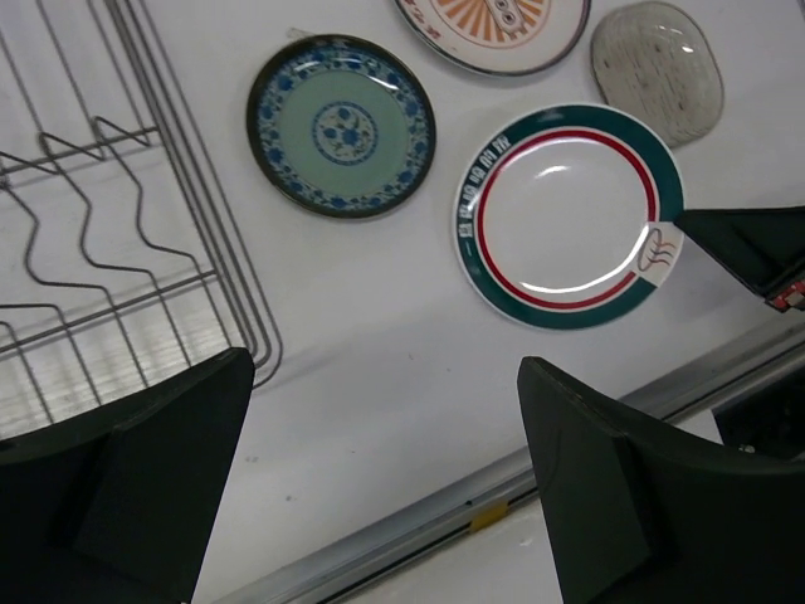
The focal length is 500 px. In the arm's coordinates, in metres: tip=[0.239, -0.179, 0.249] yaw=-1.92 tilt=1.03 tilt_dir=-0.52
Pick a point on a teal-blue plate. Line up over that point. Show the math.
Teal-blue plate: pixel (340, 116)
Going straight down, the gripper lands at: (307, 365)
Error right in the image ≈ 0.017 m
Error up in the image ≈ 0.201 m
Image right, in the arm's axes = (cos(yaw), sin(yaw)) = (cos(-1.92), sin(-1.92)) = (-0.342, -0.940)
Image up, in the arm's axes = (-sin(yaw), cos(yaw)) = (0.940, -0.342)
Move = error right * image right + error up * image up = 0.017 * (-0.342, -0.940) + 0.201 * (0.940, -0.342) = (0.183, -0.085) m
Target = tip + move = (0.239, -0.179) + (0.183, -0.085) = (0.422, -0.264) m
Length of the move = sqrt(0.183^2 + (-0.085)^2) = 0.202 m
Lined up already (within 0.02 m)? 0.202 >= 0.02, so no
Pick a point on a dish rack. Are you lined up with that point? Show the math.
Dish rack: pixel (127, 269)
Going straight down, the gripper lands at: (307, 365)
Error right in the image ≈ -0.132 m
Error up in the image ≈ 0.066 m
Image right, in the arm's axes = (cos(yaw), sin(yaw)) = (cos(-1.92), sin(-1.92)) = (-0.342, -0.940)
Image up, in the arm's axes = (-sin(yaw), cos(yaw)) = (0.940, -0.342)
Move = error right * image right + error up * image up = -0.132 * (-0.342, -0.940) + 0.066 * (0.940, -0.342) = (0.107, 0.102) m
Target = tip + move = (0.239, -0.179) + (0.107, 0.102) = (0.346, -0.077) m
Length of the move = sqrt(0.107^2 + 0.102^2) = 0.148 m
Lined up (within 0.02 m)? 0.148 >= 0.02, so no
